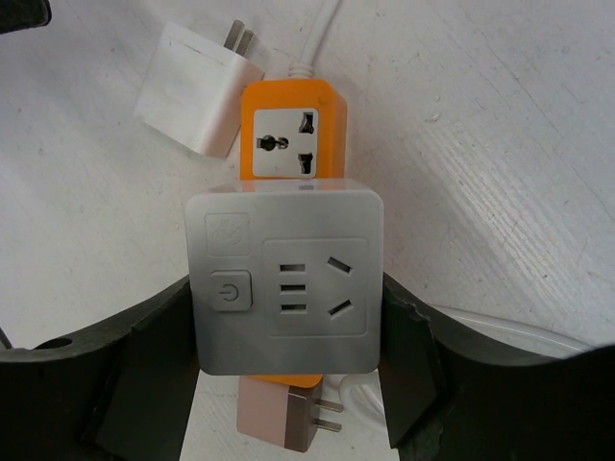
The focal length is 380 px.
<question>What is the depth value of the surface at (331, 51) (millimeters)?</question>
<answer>About 206 mm from the camera.</answer>
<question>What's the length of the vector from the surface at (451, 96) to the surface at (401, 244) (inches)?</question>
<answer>3.2 in</answer>
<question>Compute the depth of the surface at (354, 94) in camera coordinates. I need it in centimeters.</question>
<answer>20.5 cm, roughly.</answer>
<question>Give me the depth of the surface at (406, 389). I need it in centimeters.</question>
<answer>Roughly 9.6 cm from the viewpoint.</answer>
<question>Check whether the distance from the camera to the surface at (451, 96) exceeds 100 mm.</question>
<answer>Yes.</answer>
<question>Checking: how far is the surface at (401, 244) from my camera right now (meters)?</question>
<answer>The camera is 0.207 m from the surface at (401, 244).</answer>
